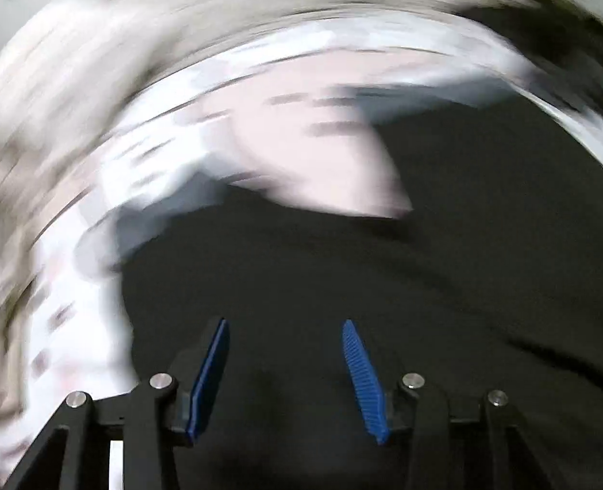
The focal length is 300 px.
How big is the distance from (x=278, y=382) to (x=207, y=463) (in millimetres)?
63

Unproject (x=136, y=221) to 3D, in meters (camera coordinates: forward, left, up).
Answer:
(0.260, 0.164, 0.024)

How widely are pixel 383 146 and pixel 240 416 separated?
0.782 feet

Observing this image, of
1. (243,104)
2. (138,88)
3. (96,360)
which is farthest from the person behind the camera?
(138,88)

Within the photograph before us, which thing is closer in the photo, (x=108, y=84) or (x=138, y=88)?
(x=108, y=84)

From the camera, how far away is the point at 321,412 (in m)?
0.139

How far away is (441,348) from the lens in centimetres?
15.1

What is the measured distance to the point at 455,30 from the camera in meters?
0.398

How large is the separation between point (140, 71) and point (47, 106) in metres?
0.181

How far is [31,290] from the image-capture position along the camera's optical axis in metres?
0.236

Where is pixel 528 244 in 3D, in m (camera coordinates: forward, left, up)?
(0.170, -0.168, 0.001)

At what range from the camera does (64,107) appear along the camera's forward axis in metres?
0.311

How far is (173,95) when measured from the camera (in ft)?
1.307

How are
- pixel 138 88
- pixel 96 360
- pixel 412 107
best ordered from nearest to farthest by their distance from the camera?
pixel 96 360
pixel 412 107
pixel 138 88

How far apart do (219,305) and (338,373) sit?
9.2 cm

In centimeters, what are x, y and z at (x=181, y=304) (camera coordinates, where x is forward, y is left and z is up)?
(19.9, 8.8, -4.4)

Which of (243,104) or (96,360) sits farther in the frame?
(243,104)

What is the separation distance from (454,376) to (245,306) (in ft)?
0.453

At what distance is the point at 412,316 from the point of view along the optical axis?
16.5 cm

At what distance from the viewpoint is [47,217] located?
0.306m

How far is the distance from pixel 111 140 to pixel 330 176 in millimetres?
365

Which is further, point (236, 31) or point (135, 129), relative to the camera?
point (236, 31)

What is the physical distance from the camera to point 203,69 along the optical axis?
0.432 metres
